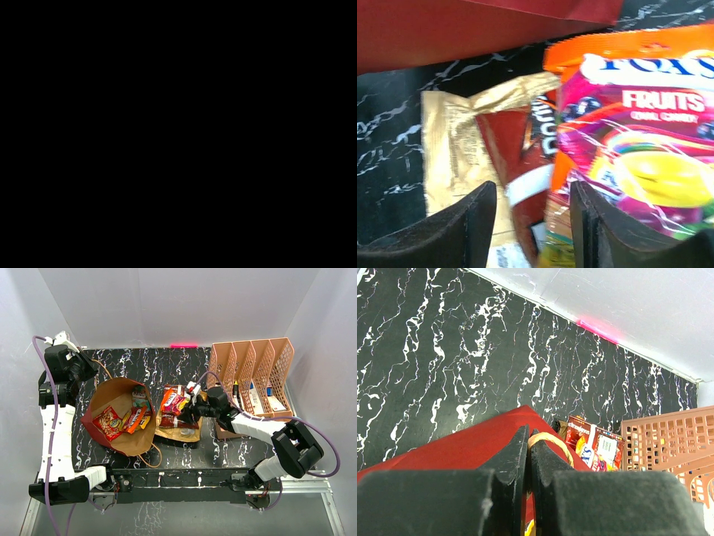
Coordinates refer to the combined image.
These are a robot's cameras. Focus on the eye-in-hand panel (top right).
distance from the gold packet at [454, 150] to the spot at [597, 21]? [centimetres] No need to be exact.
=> 17
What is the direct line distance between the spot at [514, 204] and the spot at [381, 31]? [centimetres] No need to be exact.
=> 12
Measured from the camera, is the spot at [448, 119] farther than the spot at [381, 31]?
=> yes
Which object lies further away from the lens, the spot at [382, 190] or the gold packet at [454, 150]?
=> spot at [382, 190]
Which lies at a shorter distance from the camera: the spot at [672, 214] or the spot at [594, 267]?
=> spot at [594, 267]
